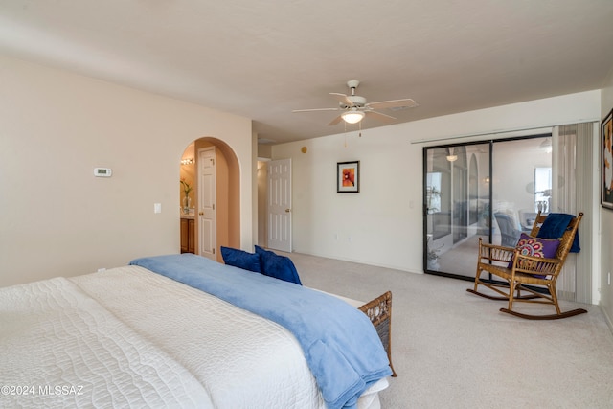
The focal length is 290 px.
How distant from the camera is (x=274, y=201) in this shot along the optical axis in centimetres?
694

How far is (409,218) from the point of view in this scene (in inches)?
193

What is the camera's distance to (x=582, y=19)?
2035 millimetres

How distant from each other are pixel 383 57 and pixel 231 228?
3355mm

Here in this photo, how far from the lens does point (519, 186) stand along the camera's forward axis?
3.95 metres

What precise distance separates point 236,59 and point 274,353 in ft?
7.97

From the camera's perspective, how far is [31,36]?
2.25 m

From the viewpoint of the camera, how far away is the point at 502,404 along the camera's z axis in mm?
1794

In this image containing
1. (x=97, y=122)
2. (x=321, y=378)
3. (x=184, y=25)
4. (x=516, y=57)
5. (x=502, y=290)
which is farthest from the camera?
(x=502, y=290)

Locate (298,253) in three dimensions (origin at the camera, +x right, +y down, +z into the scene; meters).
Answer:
(-0.18, 1.08, 6.51)

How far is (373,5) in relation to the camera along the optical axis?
1868mm

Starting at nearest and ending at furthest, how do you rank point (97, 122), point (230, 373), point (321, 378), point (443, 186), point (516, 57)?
point (230, 373) → point (321, 378) → point (516, 57) → point (97, 122) → point (443, 186)

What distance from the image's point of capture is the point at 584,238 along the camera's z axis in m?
3.48

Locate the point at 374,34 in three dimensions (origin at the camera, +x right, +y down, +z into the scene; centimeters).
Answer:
(50, -127, 220)

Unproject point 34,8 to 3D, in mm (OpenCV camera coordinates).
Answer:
(-1752, -1262, 1891)

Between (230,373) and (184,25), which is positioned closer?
(230,373)

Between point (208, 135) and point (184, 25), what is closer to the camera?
point (184, 25)

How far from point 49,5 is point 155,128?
5.70ft

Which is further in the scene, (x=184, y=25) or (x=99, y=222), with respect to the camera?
(x=99, y=222)

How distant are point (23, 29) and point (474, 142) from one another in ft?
16.3

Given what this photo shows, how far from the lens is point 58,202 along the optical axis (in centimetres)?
287

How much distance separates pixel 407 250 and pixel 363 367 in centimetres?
381

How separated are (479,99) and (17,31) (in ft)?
15.0
